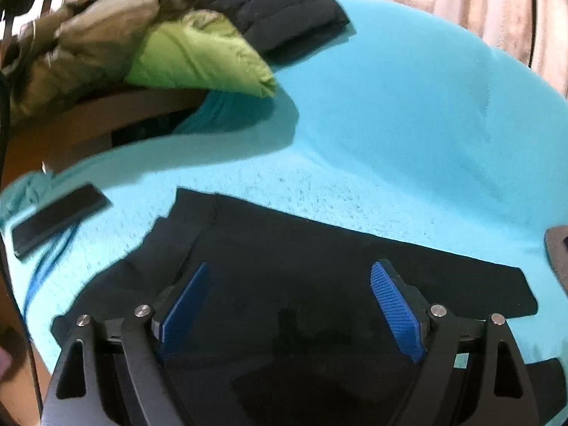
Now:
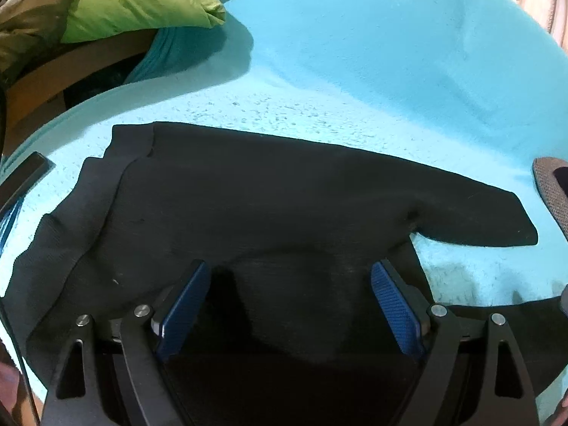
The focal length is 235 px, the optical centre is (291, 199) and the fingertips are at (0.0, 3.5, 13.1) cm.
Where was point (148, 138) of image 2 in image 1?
[210, 209]
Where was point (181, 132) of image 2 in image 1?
[242, 208]
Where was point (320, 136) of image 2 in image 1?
[353, 222]
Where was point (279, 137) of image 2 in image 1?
[321, 223]
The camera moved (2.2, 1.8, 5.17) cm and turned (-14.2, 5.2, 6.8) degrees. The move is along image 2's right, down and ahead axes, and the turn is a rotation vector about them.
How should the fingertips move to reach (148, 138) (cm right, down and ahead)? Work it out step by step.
Same point in image 1: (210, 209)
Lens distortion: too large to triangulate
Depth by eye: about 18.9 cm
Right of the camera: about -13.7 cm
Down from the camera: about -5.9 cm
From the fingertips = (right, down, depth) - fingertips = (-13.7, -5.9, 18.9) - (0.0, 3.5, 13.1) = (-13.7, -9.4, 5.8) cm
Is that point where the fingertips would close? no
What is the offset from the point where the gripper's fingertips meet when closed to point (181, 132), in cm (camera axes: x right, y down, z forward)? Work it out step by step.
Same point in image 1: (242, 208)
Lens distortion: too large to triangulate
Depth by eye: about 19.9 cm
Right of the camera: about -10.5 cm
Down from the camera: about -6.4 cm
From the fingertips = (right, down, depth) - fingertips = (-10.5, -6.4, 19.9) - (0.0, 3.5, 13.1) = (-10.5, -9.9, 6.8) cm
Is that point where the fingertips would close? no
